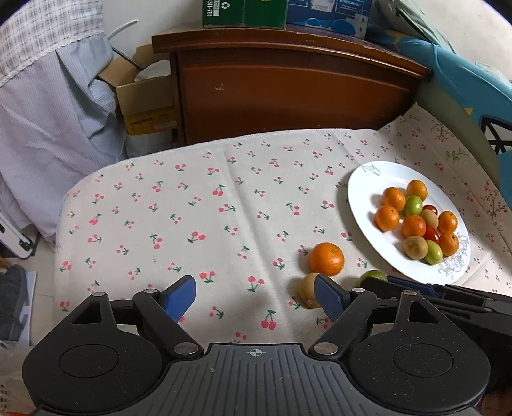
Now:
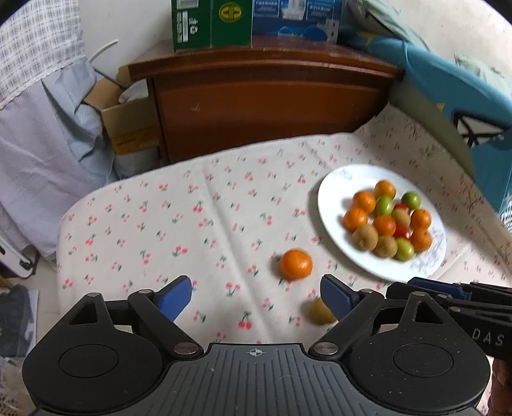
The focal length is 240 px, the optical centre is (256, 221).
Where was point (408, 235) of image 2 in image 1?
[436, 238]
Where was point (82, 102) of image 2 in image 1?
[96, 77]
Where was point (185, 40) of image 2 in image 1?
[215, 15]
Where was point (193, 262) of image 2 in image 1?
[211, 250]
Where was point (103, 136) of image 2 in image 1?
[116, 114]
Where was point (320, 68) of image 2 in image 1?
[352, 59]
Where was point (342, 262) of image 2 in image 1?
[372, 261]
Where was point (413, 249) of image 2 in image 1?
[441, 252]
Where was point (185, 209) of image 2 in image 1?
[204, 192]
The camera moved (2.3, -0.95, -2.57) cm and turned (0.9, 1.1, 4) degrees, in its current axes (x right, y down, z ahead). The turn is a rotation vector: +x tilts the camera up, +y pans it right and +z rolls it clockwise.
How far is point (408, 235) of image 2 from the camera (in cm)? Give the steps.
In image 1: (436, 238)
Lens distortion: too large to triangulate
Depth ≈ 26.2 cm
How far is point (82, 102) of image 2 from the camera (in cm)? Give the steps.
In image 1: (96, 77)
Lens distortion: too large to triangulate
Depth ≈ 37.4 cm
